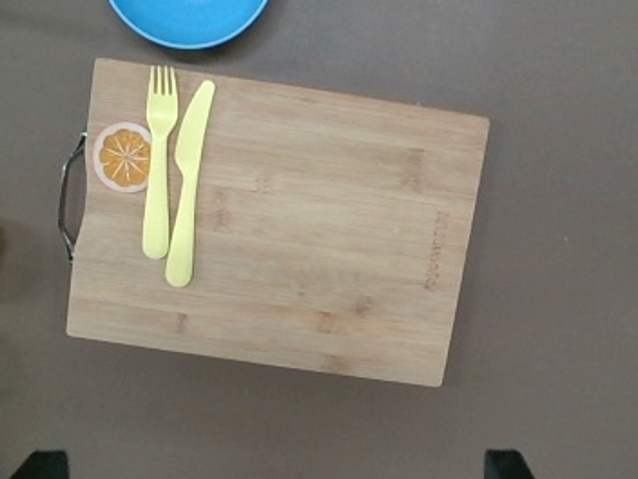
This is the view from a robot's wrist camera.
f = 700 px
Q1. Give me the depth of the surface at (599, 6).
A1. 57.8 cm

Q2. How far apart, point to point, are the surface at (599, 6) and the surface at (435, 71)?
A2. 14.8 cm

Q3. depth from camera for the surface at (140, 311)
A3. 60.4 cm

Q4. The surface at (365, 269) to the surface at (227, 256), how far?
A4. 11.7 cm

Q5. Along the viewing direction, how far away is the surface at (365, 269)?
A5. 60.2 cm

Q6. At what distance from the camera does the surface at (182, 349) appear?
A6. 61.1 cm

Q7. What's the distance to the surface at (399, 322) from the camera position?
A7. 61.2 cm

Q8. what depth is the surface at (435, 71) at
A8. 58.5 cm

